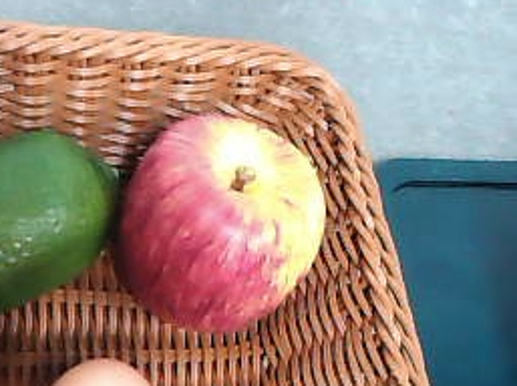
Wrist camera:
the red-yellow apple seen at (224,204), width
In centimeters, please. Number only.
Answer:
6.7
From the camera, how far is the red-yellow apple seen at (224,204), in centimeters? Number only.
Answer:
29.4
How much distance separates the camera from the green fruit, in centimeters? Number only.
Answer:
29.0
